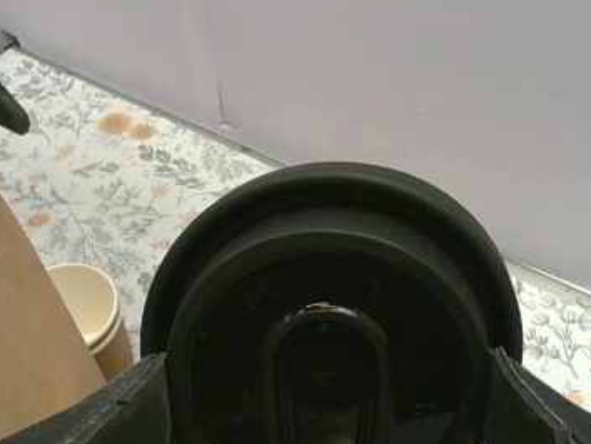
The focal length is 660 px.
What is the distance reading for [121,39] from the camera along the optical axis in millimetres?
815

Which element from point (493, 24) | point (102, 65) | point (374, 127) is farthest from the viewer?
point (102, 65)

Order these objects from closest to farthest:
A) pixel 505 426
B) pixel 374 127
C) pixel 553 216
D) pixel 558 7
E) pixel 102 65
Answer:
pixel 505 426 < pixel 558 7 < pixel 553 216 < pixel 374 127 < pixel 102 65

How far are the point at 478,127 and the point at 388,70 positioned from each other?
0.096 metres

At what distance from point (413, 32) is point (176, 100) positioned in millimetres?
358

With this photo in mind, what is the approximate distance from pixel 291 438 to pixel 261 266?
1.69 inches

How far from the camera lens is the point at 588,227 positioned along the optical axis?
575mm

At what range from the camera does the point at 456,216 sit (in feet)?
0.451

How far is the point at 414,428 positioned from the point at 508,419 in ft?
0.082

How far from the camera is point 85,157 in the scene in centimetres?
78.3

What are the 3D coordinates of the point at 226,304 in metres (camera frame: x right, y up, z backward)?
(-0.014, -0.017, -0.137)

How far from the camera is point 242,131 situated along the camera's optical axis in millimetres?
787

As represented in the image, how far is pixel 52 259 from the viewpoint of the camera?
2.244 ft

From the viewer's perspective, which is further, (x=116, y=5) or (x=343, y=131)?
(x=116, y=5)

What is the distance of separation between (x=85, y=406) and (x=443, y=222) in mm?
78

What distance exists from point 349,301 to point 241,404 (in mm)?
36

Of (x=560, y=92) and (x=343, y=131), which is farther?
(x=343, y=131)

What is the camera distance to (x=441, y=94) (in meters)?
0.583

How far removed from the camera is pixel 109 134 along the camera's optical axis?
0.808 metres

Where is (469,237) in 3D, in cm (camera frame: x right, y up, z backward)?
(3.7, -0.3, -13.6)

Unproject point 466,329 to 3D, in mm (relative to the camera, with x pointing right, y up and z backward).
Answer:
(35, -22, -130)

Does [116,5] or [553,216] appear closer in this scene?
[553,216]

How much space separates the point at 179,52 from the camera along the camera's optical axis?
2.509ft
